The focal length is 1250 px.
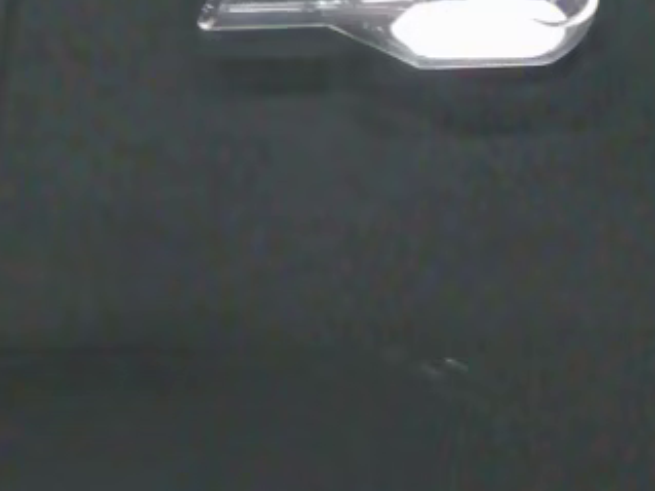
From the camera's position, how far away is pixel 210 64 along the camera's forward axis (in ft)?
1.17

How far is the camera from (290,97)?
1.143 ft

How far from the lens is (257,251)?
1.052 ft

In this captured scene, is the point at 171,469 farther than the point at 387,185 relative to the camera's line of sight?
No

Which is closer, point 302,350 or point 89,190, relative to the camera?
point 302,350

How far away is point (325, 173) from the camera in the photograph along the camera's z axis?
33.2 centimetres

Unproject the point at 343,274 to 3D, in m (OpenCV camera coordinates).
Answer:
(0.004, 0.007, 0.314)

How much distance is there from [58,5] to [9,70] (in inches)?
1.08

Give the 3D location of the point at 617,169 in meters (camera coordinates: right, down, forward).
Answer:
(0.074, -0.019, 0.325)

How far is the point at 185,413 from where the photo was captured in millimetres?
296

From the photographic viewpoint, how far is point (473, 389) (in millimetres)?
293

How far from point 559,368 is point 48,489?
0.12m

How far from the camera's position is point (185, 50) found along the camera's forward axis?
1.185 feet

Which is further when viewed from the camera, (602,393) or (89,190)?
(89,190)

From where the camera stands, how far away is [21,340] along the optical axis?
12.28 inches

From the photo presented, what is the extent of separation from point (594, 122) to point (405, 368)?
3.46 inches

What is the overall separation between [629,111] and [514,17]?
4.3 cm

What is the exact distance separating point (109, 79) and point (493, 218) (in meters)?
0.12

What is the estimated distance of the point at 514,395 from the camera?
0.29 meters

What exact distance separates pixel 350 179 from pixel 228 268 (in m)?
0.04

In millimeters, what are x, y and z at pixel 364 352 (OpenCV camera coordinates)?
(9, 26, 301)
